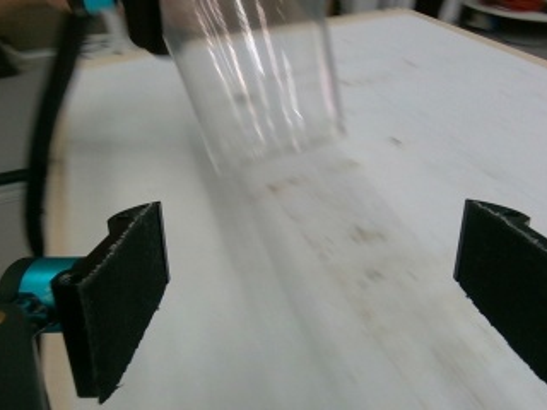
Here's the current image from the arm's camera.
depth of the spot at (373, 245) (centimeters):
22.8
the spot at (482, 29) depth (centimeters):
245.3
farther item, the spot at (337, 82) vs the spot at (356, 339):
spot at (337, 82)
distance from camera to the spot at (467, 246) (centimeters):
9.5
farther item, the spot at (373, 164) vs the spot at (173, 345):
spot at (373, 164)
